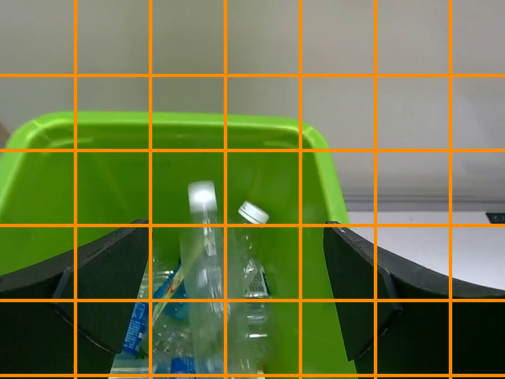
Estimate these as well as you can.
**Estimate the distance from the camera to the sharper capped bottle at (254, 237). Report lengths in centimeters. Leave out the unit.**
42.8

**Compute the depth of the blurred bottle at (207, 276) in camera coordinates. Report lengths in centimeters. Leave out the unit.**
38.4

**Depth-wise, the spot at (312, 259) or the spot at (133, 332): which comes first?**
spot at (312, 259)

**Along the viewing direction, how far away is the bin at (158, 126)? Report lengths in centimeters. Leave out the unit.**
30.7

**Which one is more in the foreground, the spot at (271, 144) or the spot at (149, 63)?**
spot at (271, 144)

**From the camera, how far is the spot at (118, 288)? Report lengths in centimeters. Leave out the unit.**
11.5

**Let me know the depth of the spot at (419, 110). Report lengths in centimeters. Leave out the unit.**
50.3

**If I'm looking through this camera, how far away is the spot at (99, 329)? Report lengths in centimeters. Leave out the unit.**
10.1

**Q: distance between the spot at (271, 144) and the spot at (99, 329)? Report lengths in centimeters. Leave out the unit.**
26.4

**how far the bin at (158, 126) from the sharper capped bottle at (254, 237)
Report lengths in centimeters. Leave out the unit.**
20.1

